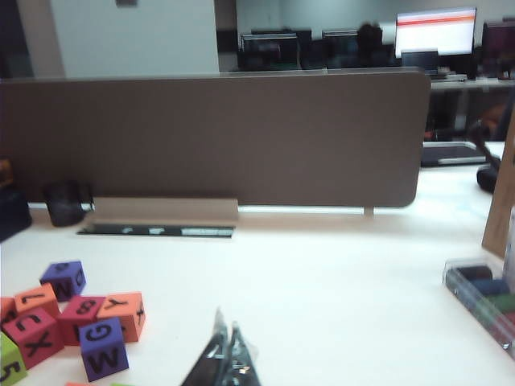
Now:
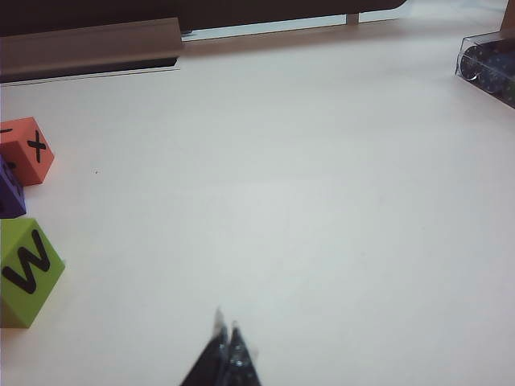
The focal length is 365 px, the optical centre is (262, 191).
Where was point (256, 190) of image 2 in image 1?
[288, 373]
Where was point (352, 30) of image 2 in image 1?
[368, 221]
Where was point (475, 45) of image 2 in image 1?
[454, 268]
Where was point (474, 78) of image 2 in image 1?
[455, 292]
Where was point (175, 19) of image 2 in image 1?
[236, 200]
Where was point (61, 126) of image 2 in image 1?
[149, 287]
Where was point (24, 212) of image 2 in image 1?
[127, 367]
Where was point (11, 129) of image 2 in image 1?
[127, 303]
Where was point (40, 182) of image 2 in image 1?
[137, 340]
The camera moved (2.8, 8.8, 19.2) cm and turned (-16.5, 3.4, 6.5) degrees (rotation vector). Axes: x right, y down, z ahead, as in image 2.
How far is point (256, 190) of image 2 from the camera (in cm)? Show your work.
Match in image 1: (288, 373)
Lens distortion: small
Without the rotation = (288, 373) rotated by (16.5, -3.4, -6.5) degrees = (278, 253)
Parallax in y = 253 - 190 = 63 px
Pixels from centre = 253 - 191 = 62 px
Depth = (focal length * move down - pixels from centre * move ahead) / parallax = (365 * 8.8 - 62 * 19.2) / 63 = (3212 - 1190.4) / 63 = 2021.6 / 63 = 32.1 cm
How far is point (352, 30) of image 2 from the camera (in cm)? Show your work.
Match in image 1: (368, 221)
Lens distortion: small
Without the rotation = (368, 221) rotated by (16.5, -3.4, -6.5) degrees = (344, 104)
Parallax in y = 104 - 30 = 74 px
Pixels from centre = 104 - 191 = -87 px
Depth = (focal length * move down - pixels from centre * move ahead) / parallax = (365 * 8.8 - (-87) * 19.2) / 74 = (3212 - (-1670.4)) / 74 = 4882.4 / 74 = 66.0 cm
